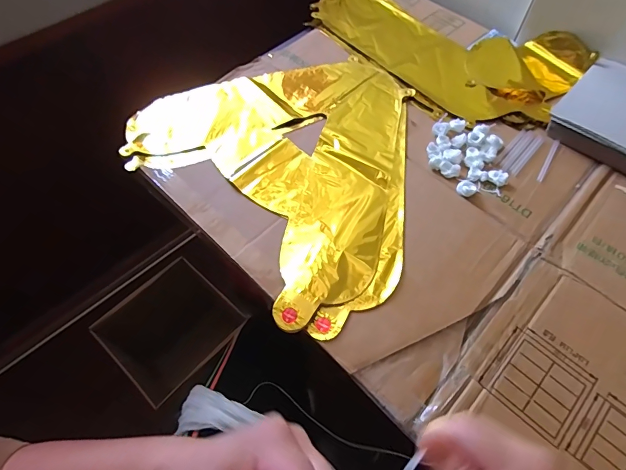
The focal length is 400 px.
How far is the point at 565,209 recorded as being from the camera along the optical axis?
0.47 m

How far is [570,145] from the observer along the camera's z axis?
522 millimetres

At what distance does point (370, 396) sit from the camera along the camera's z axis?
371mm

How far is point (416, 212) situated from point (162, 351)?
81.1 centimetres

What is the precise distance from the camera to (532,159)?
0.51m

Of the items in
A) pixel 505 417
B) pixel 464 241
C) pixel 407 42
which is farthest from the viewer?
pixel 407 42

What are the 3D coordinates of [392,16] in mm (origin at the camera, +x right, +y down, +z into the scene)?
(137, -376, 681)

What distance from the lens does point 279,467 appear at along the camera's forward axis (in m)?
0.20

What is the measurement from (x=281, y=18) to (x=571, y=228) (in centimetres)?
81.9

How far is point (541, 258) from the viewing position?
43.7 centimetres

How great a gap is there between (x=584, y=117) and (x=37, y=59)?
89.2 centimetres

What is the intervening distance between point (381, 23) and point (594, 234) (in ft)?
1.54

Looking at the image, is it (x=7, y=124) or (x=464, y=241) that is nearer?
(x=464, y=241)

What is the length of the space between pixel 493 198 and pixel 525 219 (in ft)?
0.14

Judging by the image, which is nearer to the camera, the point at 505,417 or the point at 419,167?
the point at 505,417

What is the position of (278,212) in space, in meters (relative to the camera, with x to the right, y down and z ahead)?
(-0.040, -0.027, 0.471)

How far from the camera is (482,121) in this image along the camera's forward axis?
541mm

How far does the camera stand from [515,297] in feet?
1.36

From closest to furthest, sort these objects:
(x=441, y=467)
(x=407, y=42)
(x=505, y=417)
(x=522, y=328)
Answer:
(x=441, y=467)
(x=505, y=417)
(x=522, y=328)
(x=407, y=42)

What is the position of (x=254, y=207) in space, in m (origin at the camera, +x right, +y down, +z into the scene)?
(-0.069, -0.033, 0.473)

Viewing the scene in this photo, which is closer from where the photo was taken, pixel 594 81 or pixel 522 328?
pixel 522 328

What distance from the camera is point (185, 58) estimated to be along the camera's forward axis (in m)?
0.91

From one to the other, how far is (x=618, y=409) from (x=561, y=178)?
274 mm
